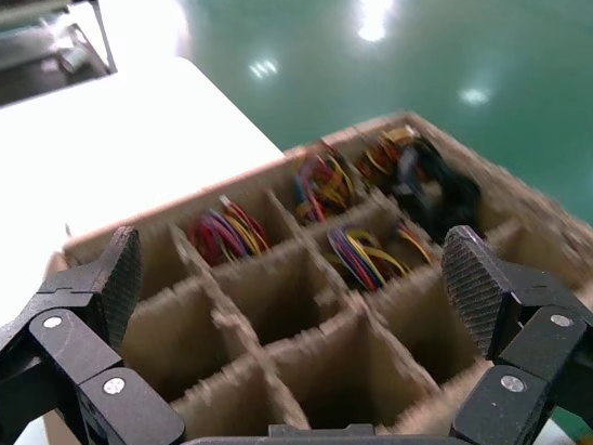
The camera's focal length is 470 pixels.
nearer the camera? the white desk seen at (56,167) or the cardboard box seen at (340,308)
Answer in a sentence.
Of the two, the white desk seen at (56,167) and the cardboard box seen at (340,308), the one nearest the camera is the cardboard box.
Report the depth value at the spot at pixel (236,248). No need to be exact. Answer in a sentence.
In this image, the depth of the spot at pixel (236,248) is roughly 41 cm.
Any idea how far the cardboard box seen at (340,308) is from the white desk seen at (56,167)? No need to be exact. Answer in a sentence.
The direct distance between the cardboard box seen at (340,308) and the white desk seen at (56,167) works out to 68 cm.
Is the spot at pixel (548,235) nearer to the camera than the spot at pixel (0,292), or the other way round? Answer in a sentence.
Weighing the spot at pixel (0,292) against the spot at pixel (548,235) for camera distance, the nearer is the spot at pixel (548,235).
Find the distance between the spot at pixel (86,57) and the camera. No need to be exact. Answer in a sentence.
The spot at pixel (86,57) is at a depth of 161 cm.
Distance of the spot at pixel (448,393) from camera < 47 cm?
yep
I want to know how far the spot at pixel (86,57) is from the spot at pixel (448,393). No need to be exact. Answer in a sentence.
The straight-line distance between the spot at pixel (86,57) and the spot at pixel (448,393) is 170 cm.
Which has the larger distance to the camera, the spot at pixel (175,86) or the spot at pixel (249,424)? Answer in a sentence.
As for the spot at pixel (175,86) and the spot at pixel (249,424), the farther away is the spot at pixel (175,86).
